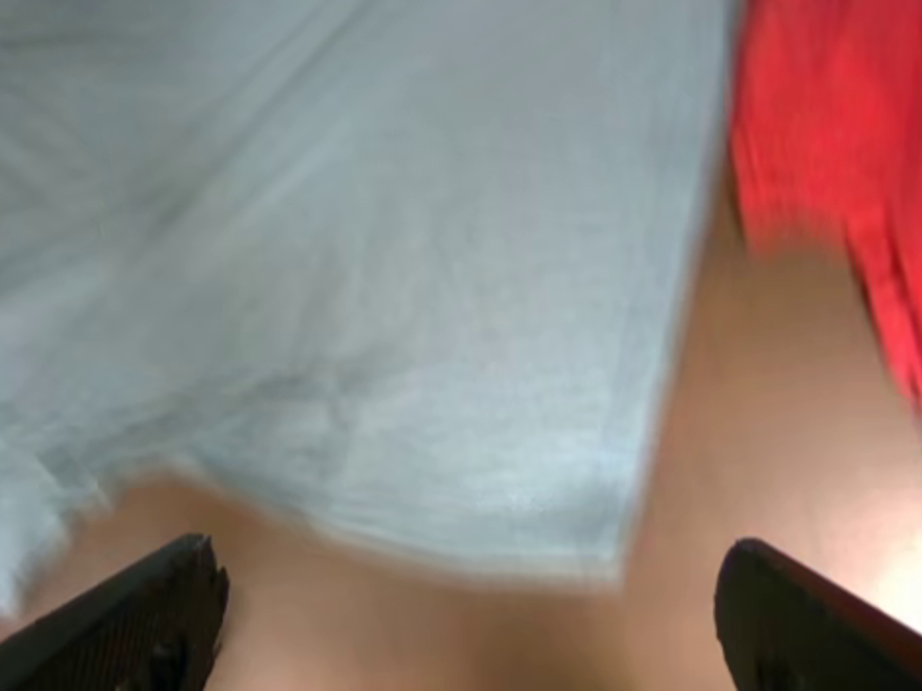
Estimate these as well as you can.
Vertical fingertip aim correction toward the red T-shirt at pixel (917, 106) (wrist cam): up
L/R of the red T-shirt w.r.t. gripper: right
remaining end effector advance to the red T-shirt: 32.5 cm
